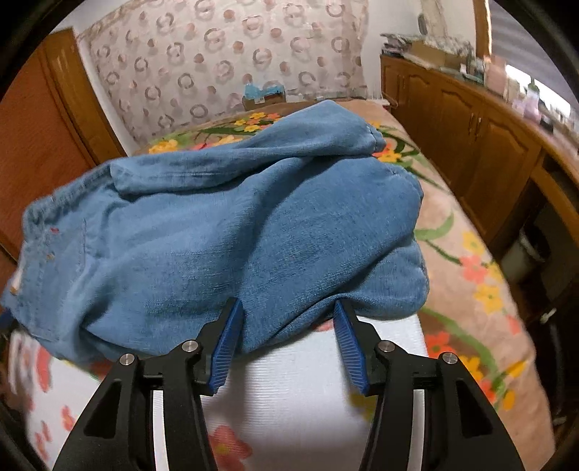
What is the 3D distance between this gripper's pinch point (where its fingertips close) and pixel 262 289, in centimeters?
2.1

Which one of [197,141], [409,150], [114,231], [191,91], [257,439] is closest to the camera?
[257,439]

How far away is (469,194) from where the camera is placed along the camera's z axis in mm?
894

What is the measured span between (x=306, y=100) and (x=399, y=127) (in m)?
1.072

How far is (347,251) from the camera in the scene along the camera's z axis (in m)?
0.136

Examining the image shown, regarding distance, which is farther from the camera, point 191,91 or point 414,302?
point 191,91

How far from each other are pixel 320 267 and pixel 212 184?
0.124 meters

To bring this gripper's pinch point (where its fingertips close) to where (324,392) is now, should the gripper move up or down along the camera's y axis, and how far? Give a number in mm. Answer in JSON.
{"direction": "down", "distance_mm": 45}

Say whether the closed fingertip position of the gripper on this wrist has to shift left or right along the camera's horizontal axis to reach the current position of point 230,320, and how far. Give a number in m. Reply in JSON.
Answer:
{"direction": "left", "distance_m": 0.027}

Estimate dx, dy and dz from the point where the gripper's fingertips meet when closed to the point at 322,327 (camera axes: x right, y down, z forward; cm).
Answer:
(2.1, 1.2, 0.5)

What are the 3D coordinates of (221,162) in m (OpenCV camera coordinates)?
(-0.056, -0.073, 0.182)

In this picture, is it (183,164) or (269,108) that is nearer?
(183,164)

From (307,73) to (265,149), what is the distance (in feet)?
5.762

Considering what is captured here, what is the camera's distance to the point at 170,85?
1.336 metres

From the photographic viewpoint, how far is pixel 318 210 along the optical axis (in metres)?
0.154

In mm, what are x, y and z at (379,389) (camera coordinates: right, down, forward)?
(32, 49, 64)

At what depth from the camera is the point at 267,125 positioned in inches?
37.79

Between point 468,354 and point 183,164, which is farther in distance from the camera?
point 468,354

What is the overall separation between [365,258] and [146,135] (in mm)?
2315

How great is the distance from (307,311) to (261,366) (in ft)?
0.143

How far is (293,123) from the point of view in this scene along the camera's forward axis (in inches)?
7.02

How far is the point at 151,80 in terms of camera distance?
125.2 cm

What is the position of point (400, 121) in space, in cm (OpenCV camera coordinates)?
(87.4, -97.5, 140.8)

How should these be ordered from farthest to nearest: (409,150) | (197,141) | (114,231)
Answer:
1. (197,141)
2. (409,150)
3. (114,231)

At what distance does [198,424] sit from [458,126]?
1.373m

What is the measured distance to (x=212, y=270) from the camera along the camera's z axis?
0.130 metres

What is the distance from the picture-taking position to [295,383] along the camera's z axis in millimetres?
115
